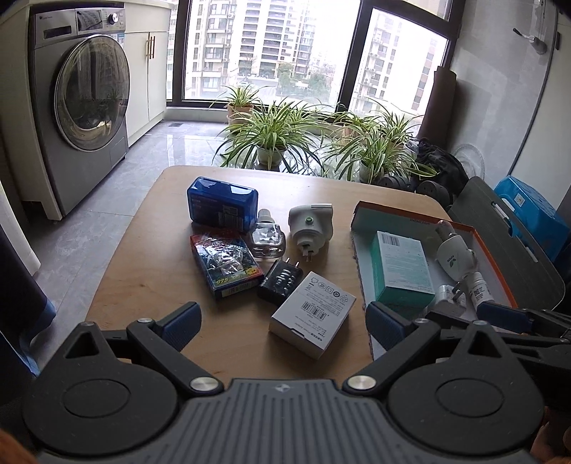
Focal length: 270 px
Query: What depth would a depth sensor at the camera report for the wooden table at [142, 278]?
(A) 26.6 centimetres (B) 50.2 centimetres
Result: (A)
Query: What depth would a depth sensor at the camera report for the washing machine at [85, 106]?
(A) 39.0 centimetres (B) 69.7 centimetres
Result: (B)
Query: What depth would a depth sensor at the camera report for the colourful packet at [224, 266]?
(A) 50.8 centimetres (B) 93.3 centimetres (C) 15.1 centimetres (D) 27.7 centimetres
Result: (D)
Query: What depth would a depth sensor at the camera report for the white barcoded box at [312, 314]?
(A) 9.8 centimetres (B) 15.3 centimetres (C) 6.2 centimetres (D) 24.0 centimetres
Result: (D)
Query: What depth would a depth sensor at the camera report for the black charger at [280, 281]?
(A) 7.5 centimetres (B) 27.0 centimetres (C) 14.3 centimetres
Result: (B)
